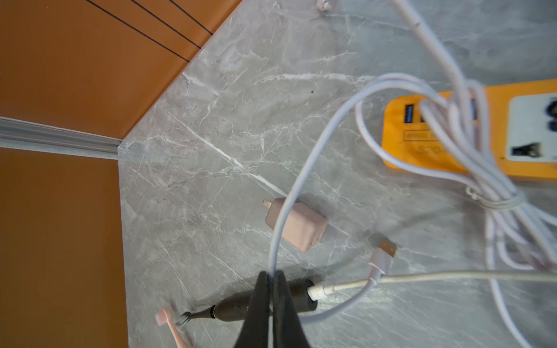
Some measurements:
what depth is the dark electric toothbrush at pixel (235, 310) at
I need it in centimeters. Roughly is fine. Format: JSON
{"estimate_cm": 21}

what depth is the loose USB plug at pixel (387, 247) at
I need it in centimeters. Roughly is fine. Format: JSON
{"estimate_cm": 16}

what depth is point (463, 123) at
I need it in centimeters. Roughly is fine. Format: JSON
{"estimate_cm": 10}

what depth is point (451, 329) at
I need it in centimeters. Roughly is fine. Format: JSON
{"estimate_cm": 14}

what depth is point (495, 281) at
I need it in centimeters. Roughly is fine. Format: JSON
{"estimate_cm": 13}

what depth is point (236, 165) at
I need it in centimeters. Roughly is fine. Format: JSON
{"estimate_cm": 27}

